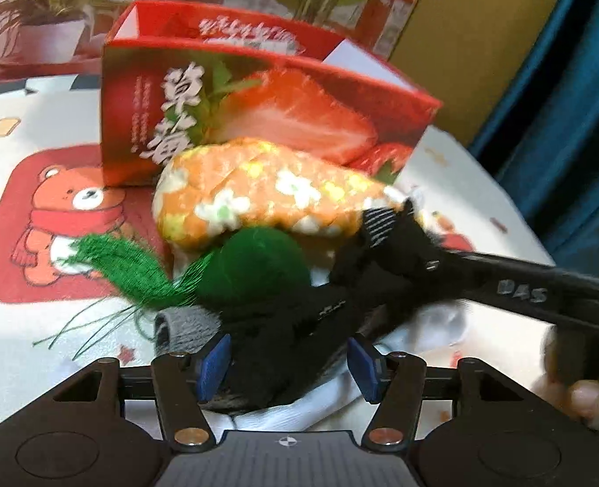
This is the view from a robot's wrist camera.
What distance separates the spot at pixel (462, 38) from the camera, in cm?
58.2 cm.
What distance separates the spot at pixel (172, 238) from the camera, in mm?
Roughly 184 mm.
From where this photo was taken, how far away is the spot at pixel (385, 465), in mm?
I'd estimate 49 mm.
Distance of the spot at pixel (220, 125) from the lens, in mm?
It's about 241 mm away.
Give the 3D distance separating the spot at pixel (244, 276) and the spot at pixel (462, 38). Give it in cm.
Estimated: 76.1 cm.
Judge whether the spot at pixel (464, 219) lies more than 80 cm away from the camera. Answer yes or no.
no
